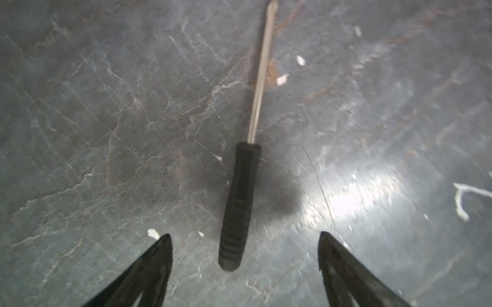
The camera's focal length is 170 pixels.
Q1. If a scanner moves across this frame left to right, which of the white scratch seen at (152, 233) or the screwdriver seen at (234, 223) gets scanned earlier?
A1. The white scratch.

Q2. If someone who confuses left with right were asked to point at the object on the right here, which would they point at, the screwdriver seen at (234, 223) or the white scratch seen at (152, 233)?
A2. The white scratch.

